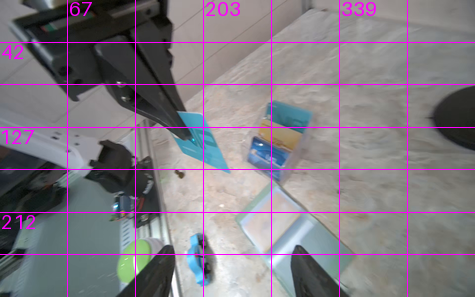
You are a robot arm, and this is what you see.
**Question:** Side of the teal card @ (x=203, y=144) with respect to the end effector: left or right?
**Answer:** left

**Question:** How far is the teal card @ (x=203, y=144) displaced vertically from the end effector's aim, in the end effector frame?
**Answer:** up: 3.4 cm

